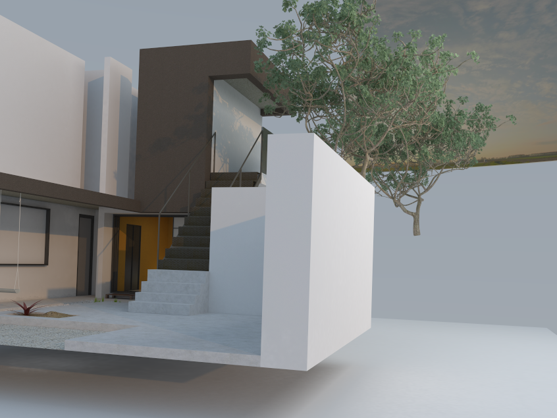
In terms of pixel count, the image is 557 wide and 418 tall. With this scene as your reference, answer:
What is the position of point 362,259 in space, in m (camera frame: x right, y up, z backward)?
(1.27, -0.75, -8.70)

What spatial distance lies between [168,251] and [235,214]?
1709 millimetres

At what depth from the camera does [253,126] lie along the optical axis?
1594 centimetres

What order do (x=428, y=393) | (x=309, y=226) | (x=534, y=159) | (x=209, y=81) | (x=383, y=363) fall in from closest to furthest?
(x=309, y=226) < (x=428, y=393) < (x=383, y=363) < (x=209, y=81) < (x=534, y=159)

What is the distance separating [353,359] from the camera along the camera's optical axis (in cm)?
1015

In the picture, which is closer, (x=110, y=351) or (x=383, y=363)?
(x=110, y=351)

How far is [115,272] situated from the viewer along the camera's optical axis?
14329 millimetres

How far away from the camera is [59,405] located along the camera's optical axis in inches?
256

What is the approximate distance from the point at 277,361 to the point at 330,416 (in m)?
1.16

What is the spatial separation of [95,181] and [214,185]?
3996 mm

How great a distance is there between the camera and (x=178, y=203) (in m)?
13.1

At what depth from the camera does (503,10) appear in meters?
21.9

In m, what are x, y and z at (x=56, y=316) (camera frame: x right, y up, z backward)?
(-3.42, -1.66, -8.96)

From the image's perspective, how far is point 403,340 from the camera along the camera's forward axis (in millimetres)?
12909

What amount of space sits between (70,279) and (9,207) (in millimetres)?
2599

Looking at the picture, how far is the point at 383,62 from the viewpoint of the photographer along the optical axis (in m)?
11.6

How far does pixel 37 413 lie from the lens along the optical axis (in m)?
6.17

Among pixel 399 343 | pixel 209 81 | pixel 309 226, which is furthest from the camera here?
pixel 209 81

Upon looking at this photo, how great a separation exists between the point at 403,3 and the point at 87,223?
53.1 feet

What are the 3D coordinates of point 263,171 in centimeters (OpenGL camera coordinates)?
(-35, 84, -1316)

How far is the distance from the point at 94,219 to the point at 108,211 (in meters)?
1.26

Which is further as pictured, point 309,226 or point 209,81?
point 209,81

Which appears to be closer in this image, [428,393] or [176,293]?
[428,393]
